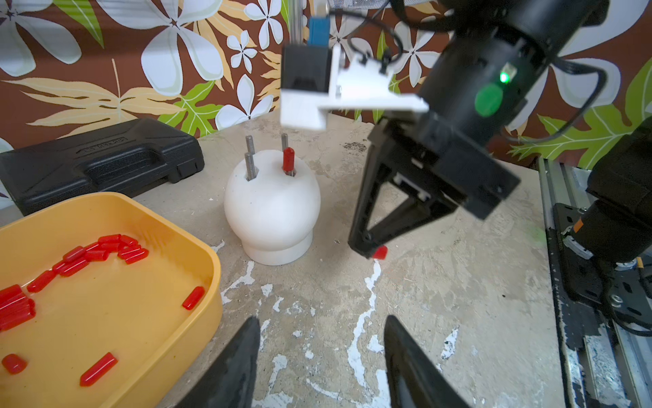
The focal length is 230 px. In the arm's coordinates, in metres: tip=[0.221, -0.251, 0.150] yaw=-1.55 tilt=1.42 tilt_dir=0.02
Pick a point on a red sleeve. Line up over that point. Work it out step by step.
Red sleeve: at (289, 159)
Spot straight below the gripper: below the picture
Gap right in the picture ≈ -0.036 m
Gap up in the picture ≈ 0.170 m
Picture right, in the arm's axes = (cos(yaw), sin(yaw)) = (cos(-1.55), sin(-1.55)) = (0.021, -1.000)
Picture up, in the arm's axes = (-sin(yaw), cos(yaw)) = (1.000, 0.021)
Move = gap right · picture right + gap up · picture up = -0.036 · (0.021, -1.000) + 0.170 · (1.000, 0.021) = (0.169, 0.040) m
New position = tip + move = (0.221, -0.251) + (0.169, 0.040) = (0.390, -0.211) m
Length of the move = √(0.169² + 0.040²) = 0.174 m
Already lined up (within 0.02 m)? 0.174 ≥ 0.02, so no
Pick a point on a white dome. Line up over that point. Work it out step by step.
White dome: at (271, 208)
Spot straight below the gripper: below the picture
Gap right in the picture ≈ -0.054 m
Gap up in the picture ≈ 0.143 m
Picture right, in the arm's axes = (cos(yaw), sin(yaw)) = (cos(-1.55), sin(-1.55)) = (0.021, -1.000)
Picture up, in the arm's axes = (-sin(yaw), cos(yaw)) = (1.000, 0.021)
Move = gap right · picture right + gap up · picture up = -0.054 · (0.021, -1.000) + 0.143 · (1.000, 0.021) = (0.142, 0.057) m
New position = tip + move = (0.221, -0.251) + (0.142, 0.057) = (0.363, -0.194) m
Length of the move = √(0.142² + 0.057²) = 0.153 m
Already lined up (within 0.02 m)? 0.153 ≥ 0.02, so no
